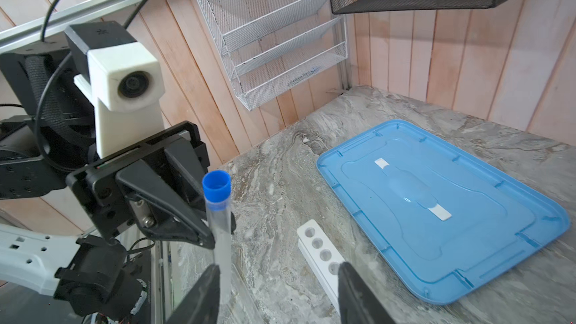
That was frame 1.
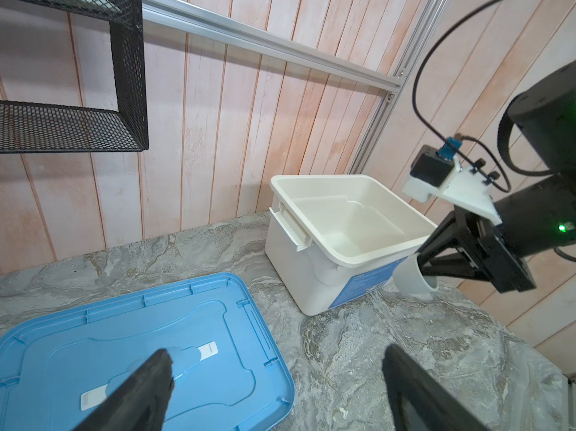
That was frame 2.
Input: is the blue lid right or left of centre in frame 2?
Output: left
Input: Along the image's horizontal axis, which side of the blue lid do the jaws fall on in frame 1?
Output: left
